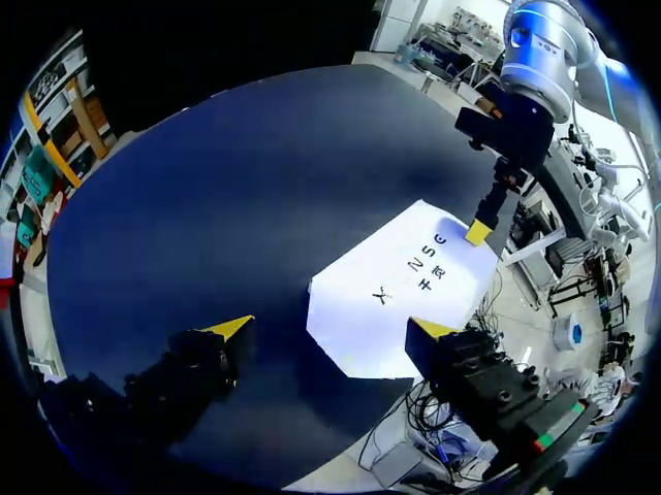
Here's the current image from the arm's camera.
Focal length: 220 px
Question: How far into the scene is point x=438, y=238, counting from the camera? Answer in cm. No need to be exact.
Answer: Approximately 29 cm.

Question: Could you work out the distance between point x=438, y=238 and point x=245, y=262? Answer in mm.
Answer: Approximately 262 mm.

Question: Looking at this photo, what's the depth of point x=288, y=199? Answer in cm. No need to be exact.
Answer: Approximately 30 cm.

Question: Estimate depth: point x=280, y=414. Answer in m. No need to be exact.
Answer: Approximately 0.19 m.

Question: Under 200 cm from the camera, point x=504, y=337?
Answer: Yes.

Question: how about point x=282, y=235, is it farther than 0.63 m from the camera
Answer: No.

